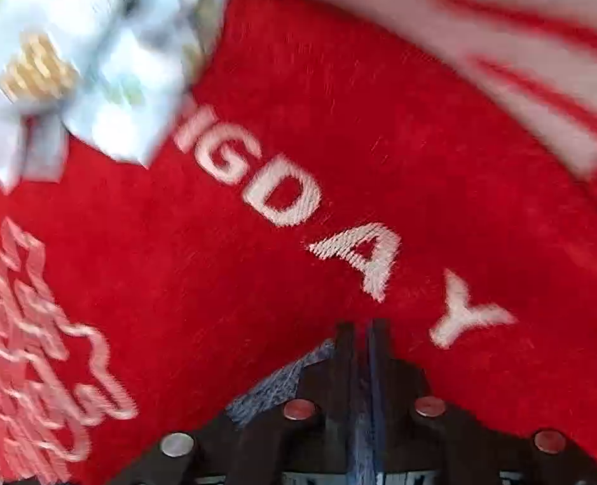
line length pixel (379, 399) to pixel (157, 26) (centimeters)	16.5
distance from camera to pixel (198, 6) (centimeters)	15.0
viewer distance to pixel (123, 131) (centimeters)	16.5
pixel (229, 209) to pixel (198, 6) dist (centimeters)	9.3
